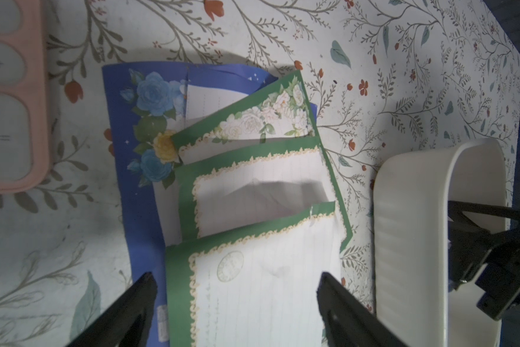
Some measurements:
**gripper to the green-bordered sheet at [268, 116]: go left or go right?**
Right.

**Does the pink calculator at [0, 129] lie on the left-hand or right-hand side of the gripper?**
Left.

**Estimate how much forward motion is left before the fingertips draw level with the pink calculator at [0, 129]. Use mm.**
22 millimetres.

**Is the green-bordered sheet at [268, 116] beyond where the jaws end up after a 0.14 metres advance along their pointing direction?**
No.

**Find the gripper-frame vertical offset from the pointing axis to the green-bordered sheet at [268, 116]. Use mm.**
Up 55 millimetres.

